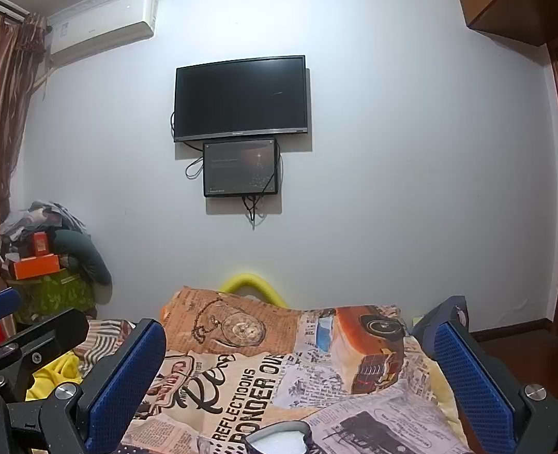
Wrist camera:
Question: Camera-to-surface at (228, 417) range? Give it in metres. Just the number.
Answer: 0.49

Question: The surface at (505, 43) is how far from the camera? Give it in metres. Just the number.
Answer: 1.49

Question: distance camera the surface at (275, 25)
Give it in metres. Just the number.
Answer: 1.61

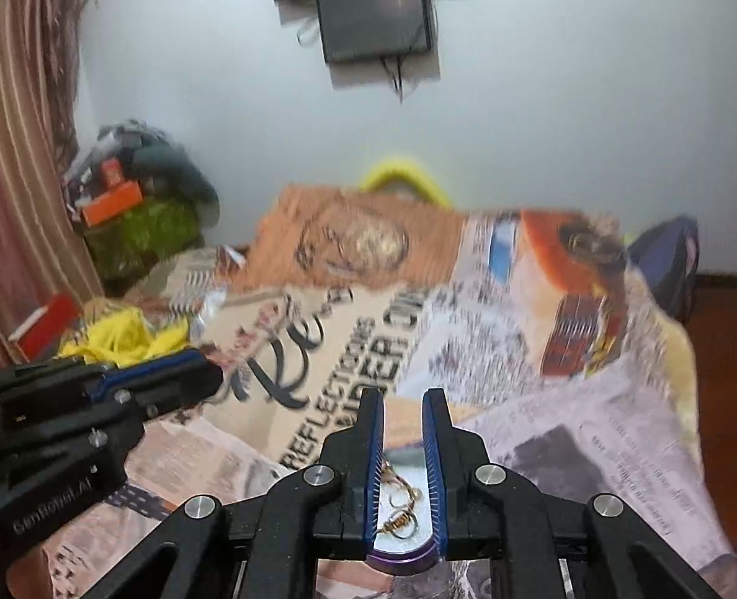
Question: Camera-to-surface at (300, 504) range? Give it in metres. Just the number.
Answer: 0.07

Question: The surface at (487, 18) is how far from the camera? Give it in metres. Just the number.
Answer: 1.04

Question: distance camera the surface at (526, 370)
Give it in metres. Just the number.
Answer: 0.40

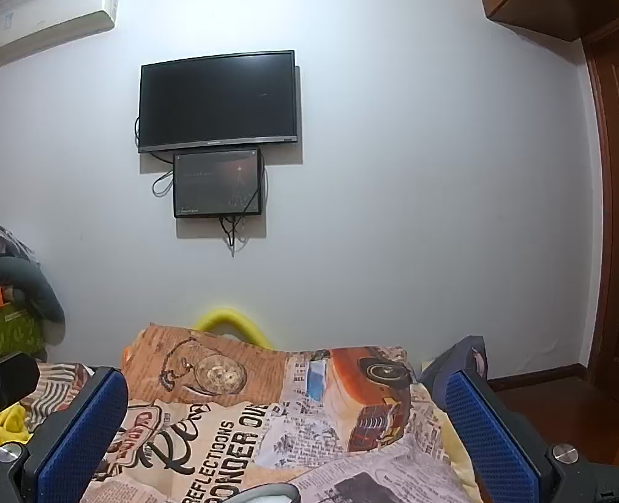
Question: Camera-to-surface at (582, 277) range? Give it in metres. Just the number.
Answer: 1.79

Question: The surface at (138, 114) is how far from the camera? Give it in metres. Just the number.
Answer: 1.62

Question: distance camera the surface at (490, 106)
Give it in metres. Just the number.
Answer: 1.69

